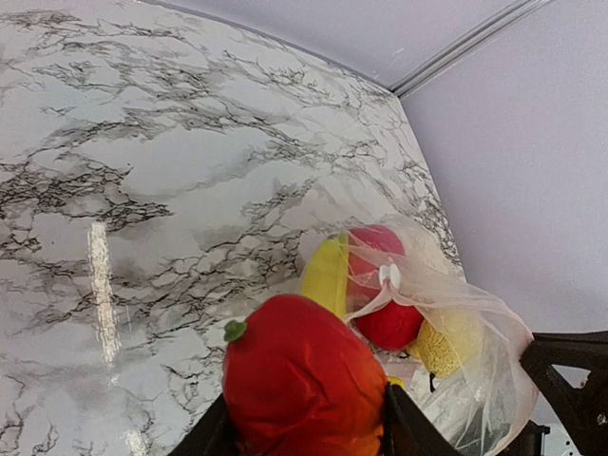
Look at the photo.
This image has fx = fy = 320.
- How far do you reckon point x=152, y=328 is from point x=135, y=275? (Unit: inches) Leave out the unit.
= 1.7
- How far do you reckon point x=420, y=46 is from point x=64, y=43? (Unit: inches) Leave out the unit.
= 26.0
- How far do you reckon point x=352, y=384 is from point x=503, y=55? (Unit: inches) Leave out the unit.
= 29.9
